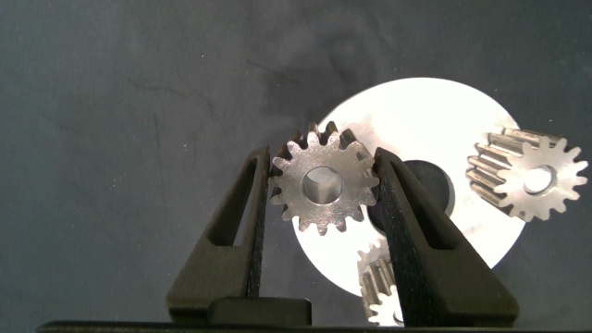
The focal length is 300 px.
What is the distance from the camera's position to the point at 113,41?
0.518 ft

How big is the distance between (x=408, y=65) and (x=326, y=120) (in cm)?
5.2

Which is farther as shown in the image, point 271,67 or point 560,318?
point 560,318

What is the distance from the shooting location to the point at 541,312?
20.0cm

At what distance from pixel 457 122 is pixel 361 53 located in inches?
2.50

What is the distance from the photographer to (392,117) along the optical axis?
0.159m

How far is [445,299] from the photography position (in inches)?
2.53

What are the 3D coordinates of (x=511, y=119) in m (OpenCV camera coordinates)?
(0.115, -0.025, 0.159)

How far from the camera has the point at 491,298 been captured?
64 millimetres

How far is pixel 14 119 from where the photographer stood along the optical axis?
0.559 feet

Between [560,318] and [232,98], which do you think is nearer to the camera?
[232,98]

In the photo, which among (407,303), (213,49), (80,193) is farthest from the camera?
(80,193)

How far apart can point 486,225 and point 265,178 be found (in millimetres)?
146

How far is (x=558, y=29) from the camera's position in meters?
0.155

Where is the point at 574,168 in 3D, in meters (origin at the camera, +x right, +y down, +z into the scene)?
(0.129, 0.001, 0.137)

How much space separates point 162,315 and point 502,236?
22.5 cm

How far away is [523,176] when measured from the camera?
13.8 cm

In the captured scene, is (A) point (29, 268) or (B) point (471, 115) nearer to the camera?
(B) point (471, 115)

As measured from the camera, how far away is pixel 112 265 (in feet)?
0.639

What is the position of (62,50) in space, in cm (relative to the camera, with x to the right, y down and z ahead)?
(-12.6, -6.2, 16.0)

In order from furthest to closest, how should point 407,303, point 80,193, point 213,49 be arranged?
1. point 80,193
2. point 213,49
3. point 407,303

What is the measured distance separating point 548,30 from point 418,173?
3.85 inches
